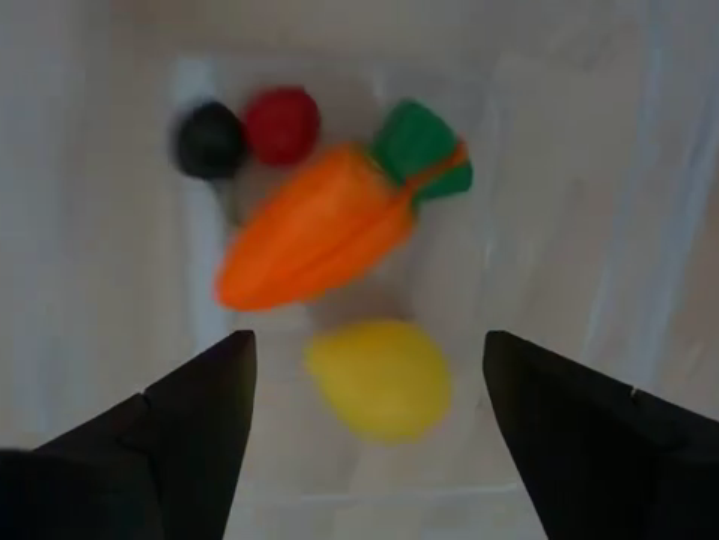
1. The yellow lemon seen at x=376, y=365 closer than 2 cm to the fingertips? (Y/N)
N
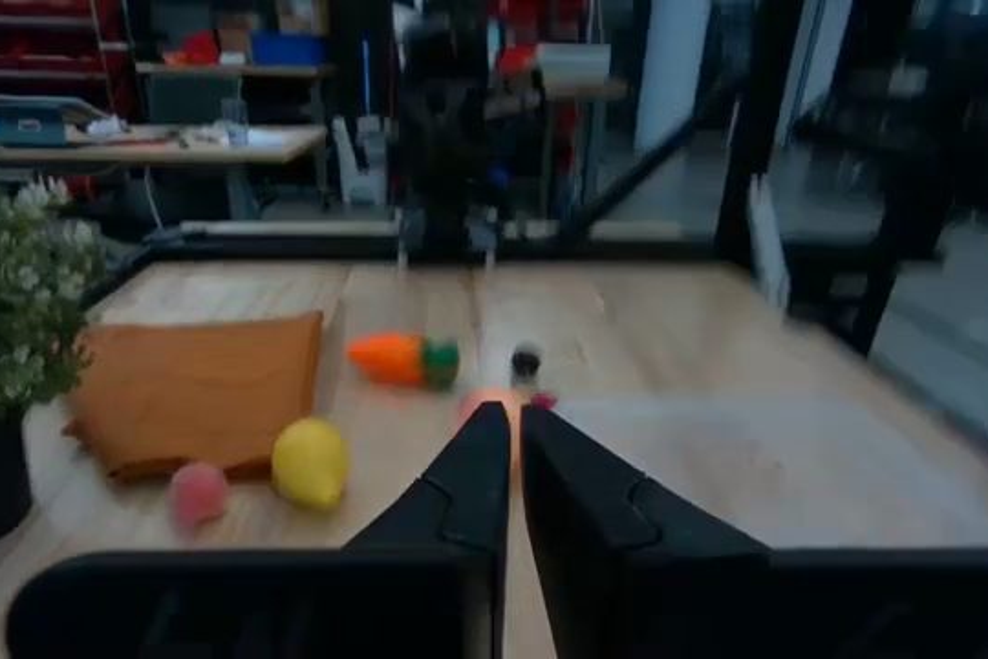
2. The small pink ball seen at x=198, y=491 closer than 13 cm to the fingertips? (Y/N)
N
